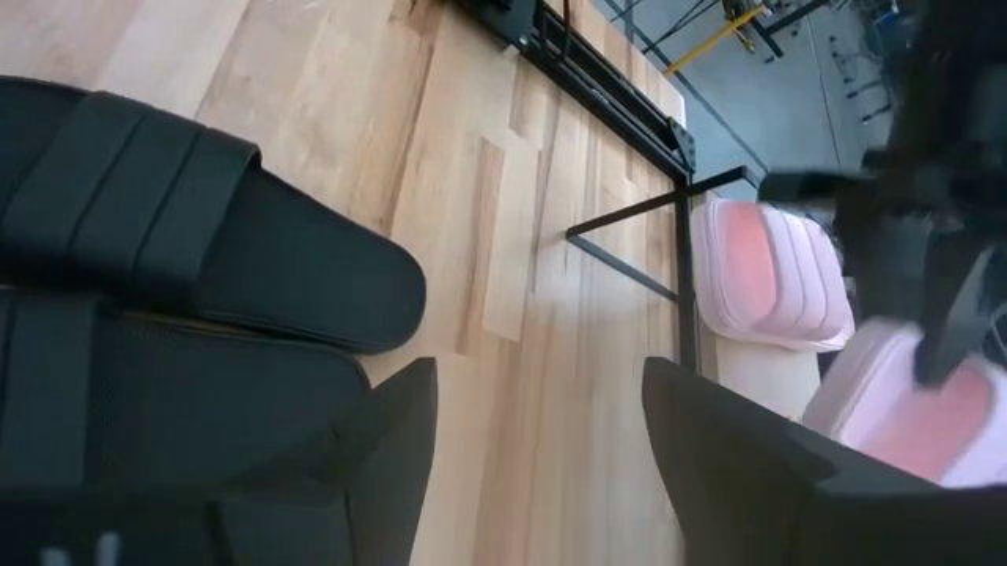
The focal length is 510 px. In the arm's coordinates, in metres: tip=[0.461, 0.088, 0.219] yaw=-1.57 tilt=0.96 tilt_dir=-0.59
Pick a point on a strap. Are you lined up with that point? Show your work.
Strap: at (47, 321)
Going straight down, the gripper lands at: (253, 443)
Offset right in the picture ≈ -0.095 m
Offset up in the picture ≈ 0.033 m
Picture right, in the arm's axes = (cos(yaw), sin(yaw)) = (cos(-1.57), sin(-1.57)) = (0.001, -1.000)
Picture up, in the arm's axes = (-sin(yaw), cos(yaw)) = (1.000, 0.001)
Move = offset right × picture right + offset up × picture up = -0.095 × (0.001, -1.000) + 0.033 × (1.000, 0.001) = (0.033, 0.095) m
Goal = tip + move = (0.461, 0.088) + (0.033, 0.095) = (0.494, 0.183) m
Distance to move = √(0.033² + 0.095²) = 0.101 m
Lined up (within 0.02 m)? 0.101 ≥ 0.02, so no
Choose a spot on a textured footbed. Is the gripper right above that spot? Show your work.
Textured footbed: at (306, 275)
Going straight down, the gripper lands at: (253, 443)
Offset right in the picture ≈ 0.004 m
Offset up in the picture ≈ 0.091 m
Picture right, in the arm's axes = (cos(yaw), sin(yaw)) = (cos(-1.57), sin(-1.57)) = (0.001, -1.000)
Picture up, in the arm's axes = (-sin(yaw), cos(yaw)) = (1.000, 0.001)
Move = offset right × picture right + offset up × picture up = 0.004 × (0.001, -1.000) + 0.091 × (1.000, 0.001) = (0.091, -0.004) m
Goal = tip + move = (0.461, 0.088) + (0.091, -0.004) = (0.552, 0.084) m
Distance to move = √(0.091² + (-0.004)²) = 0.091 m
Lined up (within 0.02 m)? 0.091 ≥ 0.02, so no
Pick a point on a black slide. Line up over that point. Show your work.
Black slide: at (148, 214)
Going straight down, the gripper lands at: (253, 443)
Offset right in the picture ≈ -0.076 m
Offset up in the picture ≈ 0.086 m
Picture right, in the arm's axes = (cos(yaw), sin(yaw)) = (cos(-1.57), sin(-1.57)) = (0.001, -1.000)
Picture up, in the arm's axes = (-sin(yaw), cos(yaw)) = (1.000, 0.001)
Move = offset right × picture right + offset up × picture up = -0.076 × (0.001, -1.000) + 0.086 × (1.000, 0.001) = (0.086, 0.076) m
Goal = tip + move = (0.461, 0.088) + (0.086, 0.076) = (0.547, 0.164) m
Distance to move = √(0.086² + 0.076²) = 0.115 m
Already lined up (within 0.02 m)? 0.115 ≥ 0.02, so no
